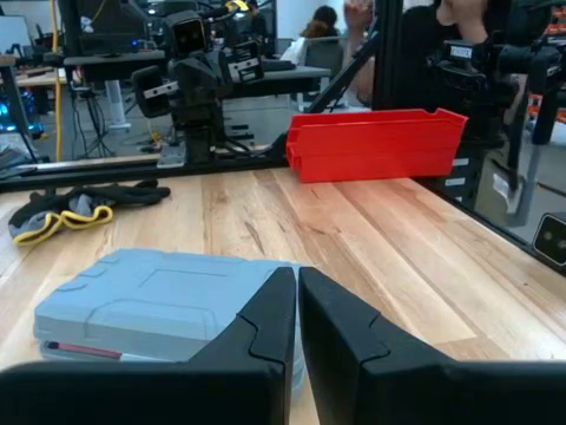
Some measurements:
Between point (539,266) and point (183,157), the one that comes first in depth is point (539,266).
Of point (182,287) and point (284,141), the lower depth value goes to point (182,287).
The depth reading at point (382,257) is 43 centimetres.
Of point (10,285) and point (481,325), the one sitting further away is point (10,285).
